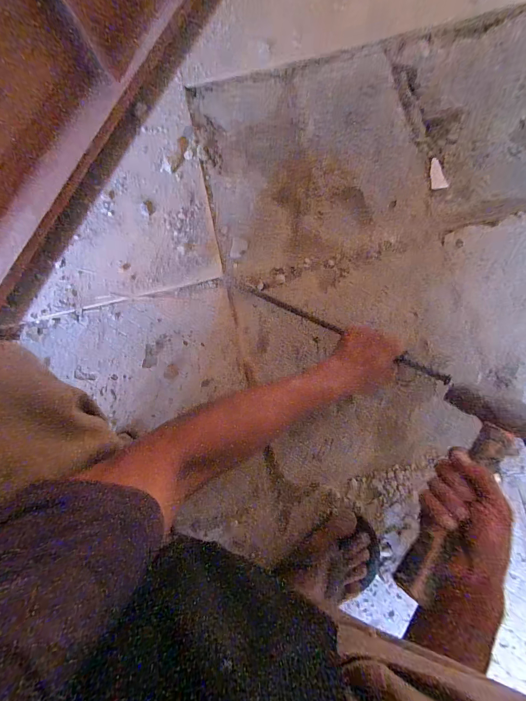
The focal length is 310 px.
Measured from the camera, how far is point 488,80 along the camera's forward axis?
57.7 cm

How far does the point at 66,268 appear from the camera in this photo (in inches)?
22.20

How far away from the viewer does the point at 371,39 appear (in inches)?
23.24

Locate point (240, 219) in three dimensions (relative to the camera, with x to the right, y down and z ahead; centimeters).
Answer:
(-4.2, -24.6, 57.2)

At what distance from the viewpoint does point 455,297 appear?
54.9 centimetres

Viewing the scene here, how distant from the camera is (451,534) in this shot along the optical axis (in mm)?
310

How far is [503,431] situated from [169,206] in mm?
620

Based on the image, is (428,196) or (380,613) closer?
(380,613)

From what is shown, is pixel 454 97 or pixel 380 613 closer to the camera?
pixel 380 613

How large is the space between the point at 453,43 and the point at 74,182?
758 millimetres

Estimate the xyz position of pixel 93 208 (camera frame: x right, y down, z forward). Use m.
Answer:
(-0.318, -0.266, 0.573)

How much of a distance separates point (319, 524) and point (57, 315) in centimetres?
58.8

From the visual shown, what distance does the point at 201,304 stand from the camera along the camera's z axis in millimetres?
559

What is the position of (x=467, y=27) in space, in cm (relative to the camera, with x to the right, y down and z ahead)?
(39.6, -62.6, 59.2)

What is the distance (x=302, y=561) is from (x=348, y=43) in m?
0.935

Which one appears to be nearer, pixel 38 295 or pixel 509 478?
pixel 509 478

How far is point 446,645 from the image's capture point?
0.299 meters

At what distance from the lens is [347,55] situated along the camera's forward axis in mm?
589

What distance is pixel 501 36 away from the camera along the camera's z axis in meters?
0.585

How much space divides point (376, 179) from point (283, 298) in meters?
0.290

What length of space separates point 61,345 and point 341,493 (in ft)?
1.846
